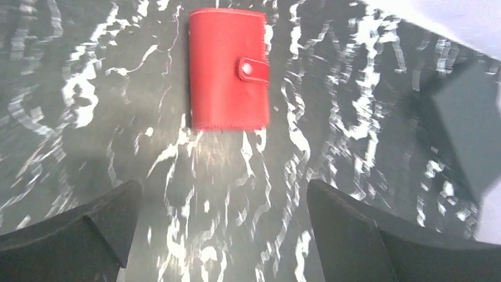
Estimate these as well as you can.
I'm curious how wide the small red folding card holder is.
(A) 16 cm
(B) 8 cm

(B) 8 cm

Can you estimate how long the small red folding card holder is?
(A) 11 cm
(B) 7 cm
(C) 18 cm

(A) 11 cm

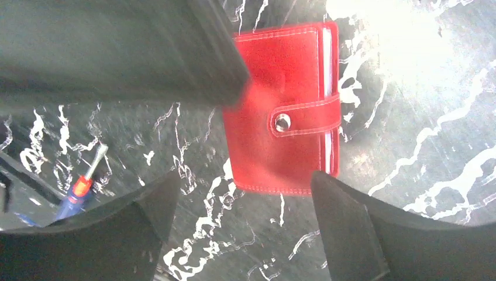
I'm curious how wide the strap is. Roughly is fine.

2 cm

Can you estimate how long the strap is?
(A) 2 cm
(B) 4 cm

(B) 4 cm

